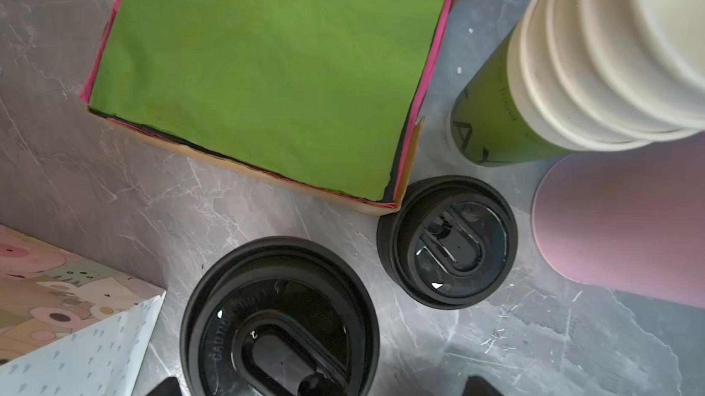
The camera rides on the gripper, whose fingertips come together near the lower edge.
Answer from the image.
Aligning the claw with the green napkin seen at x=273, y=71 in the gripper's frame takes 3.6 cm to the left and 9.1 cm up.
The approach-axis offset between the TCP and the black lid seen at x=447, y=241 is 10.3 cm.
Taken left-right from the claw, the black lid seen at x=447, y=241 is located 8.0 cm to the right.
In the gripper's forward direction, the gap from the tips to the green napkin measures 15.9 cm.
